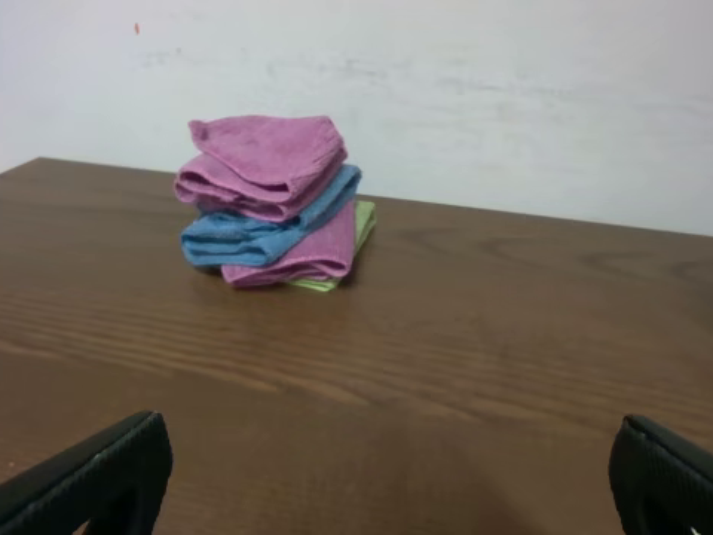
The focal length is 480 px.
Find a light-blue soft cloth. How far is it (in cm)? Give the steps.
Position in the image: (226, 238)
Edges: (186, 256), (349, 200)
Size in the image = √((349 − 186)² + (256 − 200)²) = 172 px
Physical size ≈ 15.8 cm
Depth = focal length × physical size / size in the image = 480 × 15.8 / 172 = 44.1 cm
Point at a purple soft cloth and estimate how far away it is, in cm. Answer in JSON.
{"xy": [318, 259], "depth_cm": 40.8}
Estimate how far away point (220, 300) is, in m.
0.42
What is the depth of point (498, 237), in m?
0.56
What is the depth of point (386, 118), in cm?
61.2
